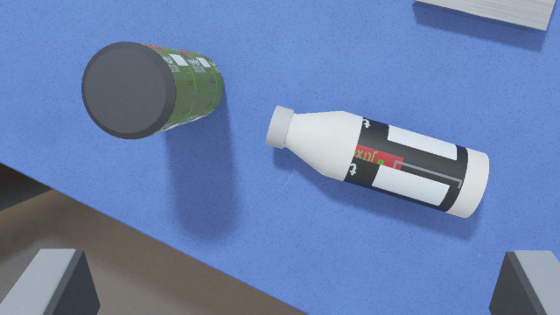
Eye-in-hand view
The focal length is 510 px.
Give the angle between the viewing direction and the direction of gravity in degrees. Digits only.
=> 11
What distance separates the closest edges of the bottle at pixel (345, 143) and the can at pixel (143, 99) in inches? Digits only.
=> 2
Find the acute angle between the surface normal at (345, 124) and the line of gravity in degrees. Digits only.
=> 45
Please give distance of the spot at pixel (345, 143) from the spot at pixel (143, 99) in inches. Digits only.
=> 6
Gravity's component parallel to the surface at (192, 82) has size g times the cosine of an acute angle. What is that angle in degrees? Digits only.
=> 0
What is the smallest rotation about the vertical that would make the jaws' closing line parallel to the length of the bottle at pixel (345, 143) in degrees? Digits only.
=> 17
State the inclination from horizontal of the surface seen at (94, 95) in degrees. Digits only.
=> 0
